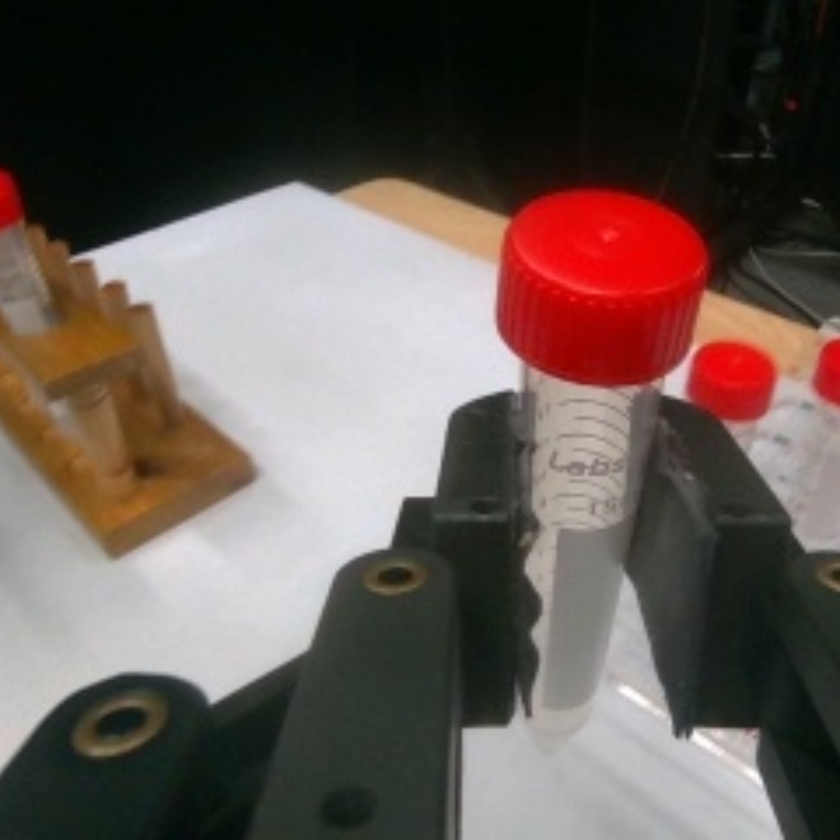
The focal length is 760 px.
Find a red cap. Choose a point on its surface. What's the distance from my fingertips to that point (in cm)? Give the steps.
Where the fingertips would meet: at (563, 463), depth ≈ 11.2 cm
Red cap: at (603, 264), depth ≈ 6.3 cm
Forward = object depth - fingertip depth = 6.3 - 11.2 = -4.9 cm
Right of the fingertips ≈ 0.0 cm
Down from the fingertips ≈ -1.9 cm
Total distance = √(forward² + right² + down²) = √((-4.9)² + 0.0² + (-1.9)²) = 5.3 cm
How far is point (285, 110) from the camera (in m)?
1.314
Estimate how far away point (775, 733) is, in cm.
7.3
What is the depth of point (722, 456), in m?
0.082
